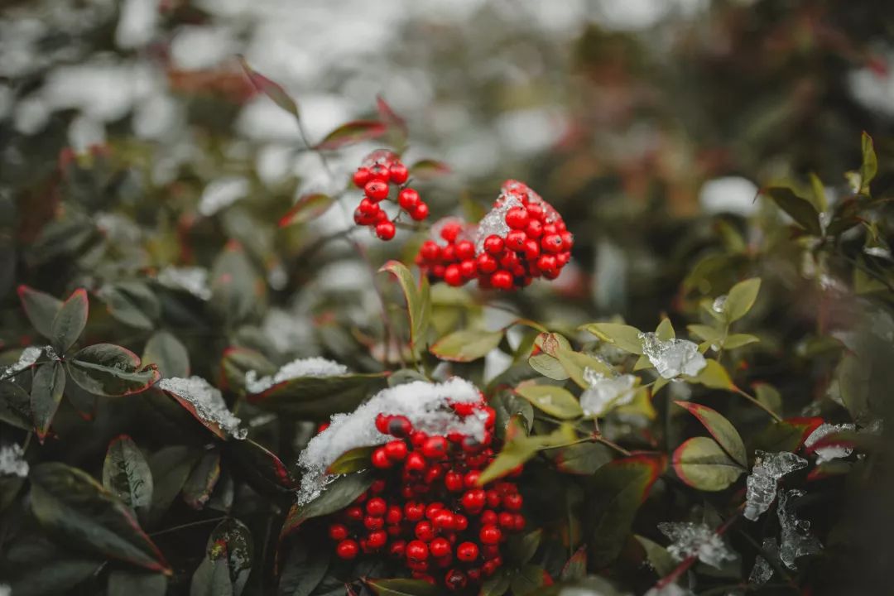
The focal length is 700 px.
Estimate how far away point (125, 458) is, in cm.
22.5
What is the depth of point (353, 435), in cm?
22.3
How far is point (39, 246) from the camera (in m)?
0.29
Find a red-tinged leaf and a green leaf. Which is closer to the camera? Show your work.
Red-tinged leaf: at (353, 133), depth ≈ 27.9 cm
Green leaf: at (89, 516), depth ≈ 20.8 cm
Compare the depths: 20.8 < 27.9
Closer: green leaf
